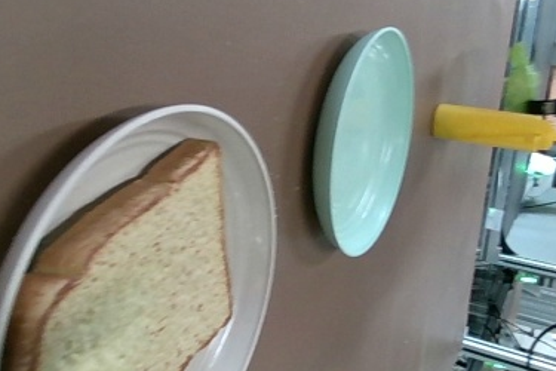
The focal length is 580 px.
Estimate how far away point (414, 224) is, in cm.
80.0
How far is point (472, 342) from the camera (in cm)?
163.5
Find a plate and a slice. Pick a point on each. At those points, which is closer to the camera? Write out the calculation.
Plate: pixel (365, 126), depth ≈ 53.3 cm
Slice: pixel (123, 297), depth ≈ 24.6 cm
Compare the depths: 24.6 < 53.3
Closer to the camera: slice
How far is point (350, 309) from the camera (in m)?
0.609
